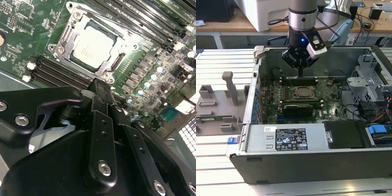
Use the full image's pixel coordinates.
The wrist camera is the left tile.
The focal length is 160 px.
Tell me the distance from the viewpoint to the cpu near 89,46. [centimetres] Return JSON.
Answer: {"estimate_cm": 20.5}
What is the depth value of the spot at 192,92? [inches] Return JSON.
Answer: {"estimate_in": 8.9}
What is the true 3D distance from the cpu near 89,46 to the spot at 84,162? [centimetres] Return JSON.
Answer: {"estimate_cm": 16.5}
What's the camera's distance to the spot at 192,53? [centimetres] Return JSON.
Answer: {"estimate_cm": 21.3}
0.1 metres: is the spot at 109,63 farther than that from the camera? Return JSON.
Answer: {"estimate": true}
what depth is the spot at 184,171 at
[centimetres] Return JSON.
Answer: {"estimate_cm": 9.2}
